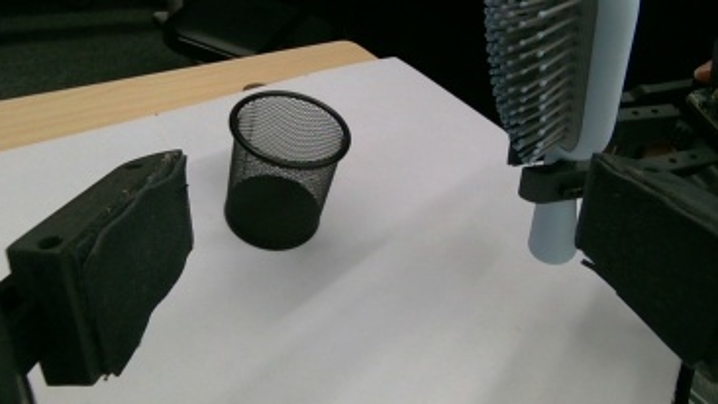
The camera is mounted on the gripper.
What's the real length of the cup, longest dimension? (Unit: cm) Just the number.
12.6
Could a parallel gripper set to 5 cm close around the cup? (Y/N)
N
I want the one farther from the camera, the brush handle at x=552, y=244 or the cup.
cup
